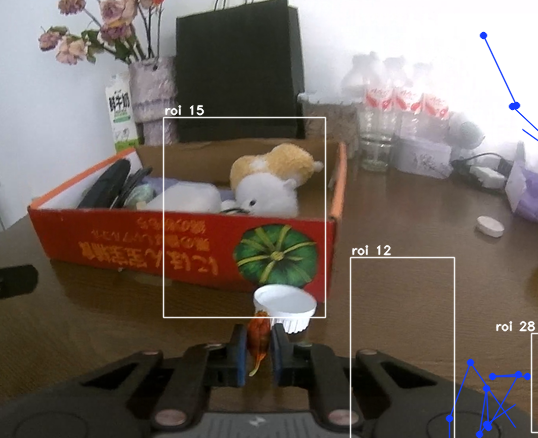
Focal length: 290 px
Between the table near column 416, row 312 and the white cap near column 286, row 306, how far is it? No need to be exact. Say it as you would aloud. Eleven centimetres.
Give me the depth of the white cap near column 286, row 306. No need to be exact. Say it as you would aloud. Seventeen centimetres.
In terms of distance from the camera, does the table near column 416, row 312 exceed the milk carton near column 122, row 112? No.
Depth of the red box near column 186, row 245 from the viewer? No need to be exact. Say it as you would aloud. Twenty-two centimetres.
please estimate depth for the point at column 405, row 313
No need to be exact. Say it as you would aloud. Twenty centimetres.
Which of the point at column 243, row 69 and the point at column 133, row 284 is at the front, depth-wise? The point at column 133, row 284.
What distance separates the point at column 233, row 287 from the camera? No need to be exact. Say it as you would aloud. Twenty-three centimetres.
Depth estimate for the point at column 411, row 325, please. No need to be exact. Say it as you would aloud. Nineteen centimetres.
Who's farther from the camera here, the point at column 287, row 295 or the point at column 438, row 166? The point at column 438, row 166.
